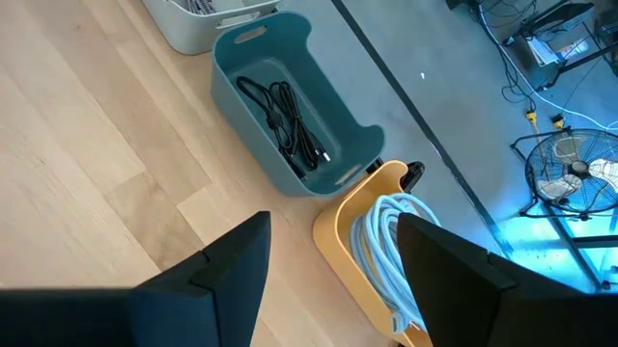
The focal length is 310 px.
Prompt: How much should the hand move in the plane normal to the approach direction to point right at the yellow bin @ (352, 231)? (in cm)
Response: Shift 3.9 centimetres to the right and 12.9 centimetres down.

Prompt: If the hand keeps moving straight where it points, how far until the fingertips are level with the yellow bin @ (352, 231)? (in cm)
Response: Estimated 20.8 centimetres.

